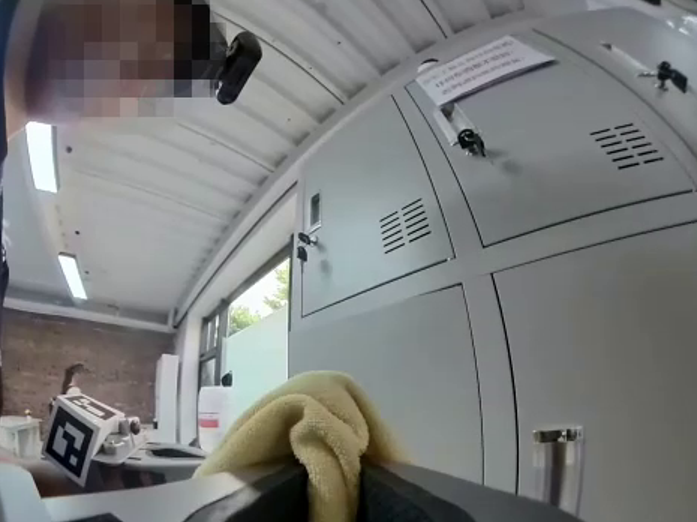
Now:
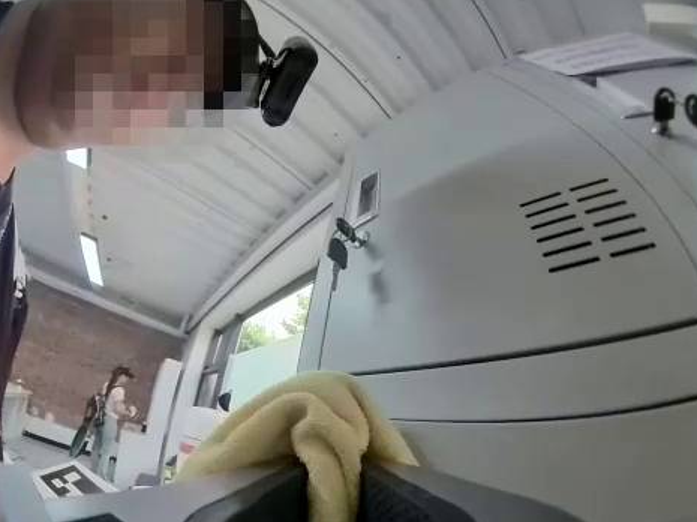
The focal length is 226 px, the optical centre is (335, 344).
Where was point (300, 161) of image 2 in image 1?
[259, 148]
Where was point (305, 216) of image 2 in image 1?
[272, 197]
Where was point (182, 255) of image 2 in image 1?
[159, 253]
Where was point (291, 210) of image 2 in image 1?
[258, 194]
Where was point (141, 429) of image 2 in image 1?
[153, 426]
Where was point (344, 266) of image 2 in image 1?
[305, 260]
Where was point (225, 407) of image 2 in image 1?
[229, 385]
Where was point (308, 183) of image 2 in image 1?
[269, 167]
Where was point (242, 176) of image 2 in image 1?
[206, 170]
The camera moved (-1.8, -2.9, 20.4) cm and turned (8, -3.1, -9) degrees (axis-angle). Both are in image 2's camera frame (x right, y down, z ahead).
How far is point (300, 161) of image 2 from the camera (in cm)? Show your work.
In image 1: (259, 148)
Lens distortion: too large to triangulate
Depth by eye ≈ 129.8 cm
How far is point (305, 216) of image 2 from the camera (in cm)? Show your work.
In image 1: (272, 197)
Lens distortion: too large to triangulate
Depth by eye ≈ 150.7 cm
